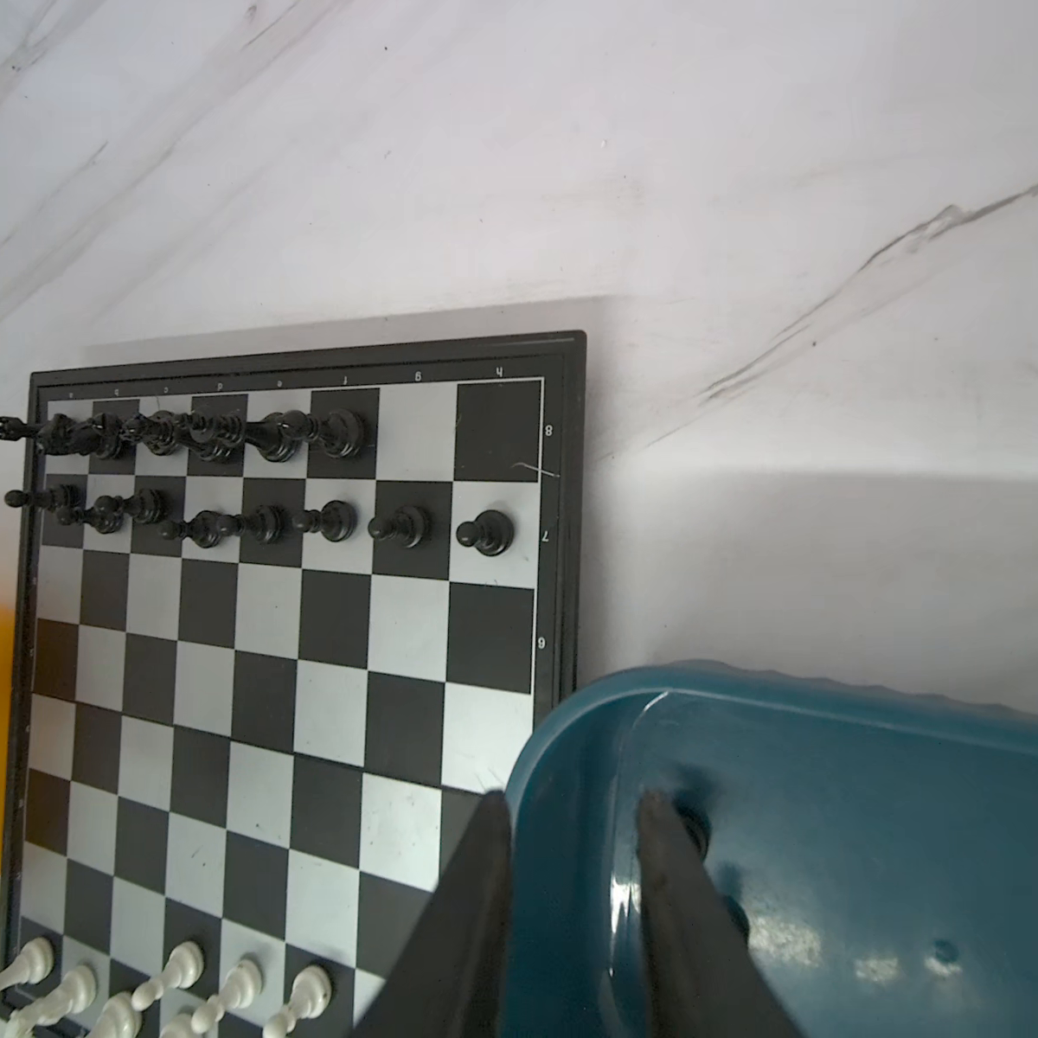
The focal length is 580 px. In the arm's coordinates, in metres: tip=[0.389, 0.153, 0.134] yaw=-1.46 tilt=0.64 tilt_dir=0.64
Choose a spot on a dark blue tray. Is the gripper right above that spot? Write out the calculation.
Dark blue tray: pixel (1018, 855)
Going straight down, the gripper lands at: (679, 666)
Gap right in the image ~ 0.099 m
Gap up in the image ~ -0.044 m
Image right, in the arm's axes = (cos(yaw), sin(yaw)) = (cos(-1.46), sin(-1.46)) = (0.111, -0.994)
Image up, in the arm's axes = (-sin(yaw), cos(yaw)) = (0.994, 0.111)
Move = gap right * image right + gap up * image up = 0.099 * (0.111, -0.994) + (-0.044) * (0.994, 0.111) = (-0.033, -0.103) m
Goal = tip + move = (0.389, 0.153) + (-0.033, -0.103) = (0.356, 0.050) m
Length of the move = sqrt((-0.033)**2 + (-0.103)**2) = 0.108 m
Lined up (within 0.02 m)? 0.108 >= 0.02, so no
